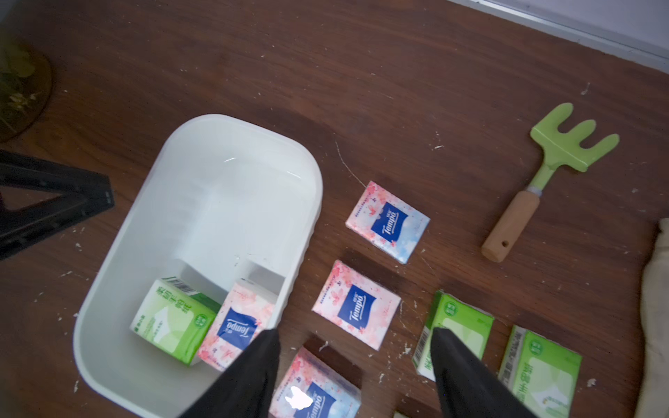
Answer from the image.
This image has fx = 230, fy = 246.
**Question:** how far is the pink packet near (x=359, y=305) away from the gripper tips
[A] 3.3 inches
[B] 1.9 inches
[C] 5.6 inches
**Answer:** [C]

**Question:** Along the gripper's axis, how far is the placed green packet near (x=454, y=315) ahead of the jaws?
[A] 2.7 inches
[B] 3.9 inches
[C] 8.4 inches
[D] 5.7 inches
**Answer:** [B]

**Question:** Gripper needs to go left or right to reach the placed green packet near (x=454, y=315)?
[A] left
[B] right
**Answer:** [B]

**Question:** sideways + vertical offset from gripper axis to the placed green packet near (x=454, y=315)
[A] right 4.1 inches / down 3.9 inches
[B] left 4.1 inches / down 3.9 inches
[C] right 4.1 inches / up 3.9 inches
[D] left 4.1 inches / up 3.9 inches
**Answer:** [A]

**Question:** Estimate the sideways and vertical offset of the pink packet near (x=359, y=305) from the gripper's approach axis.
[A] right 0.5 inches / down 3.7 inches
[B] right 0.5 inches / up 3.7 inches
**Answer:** [A]

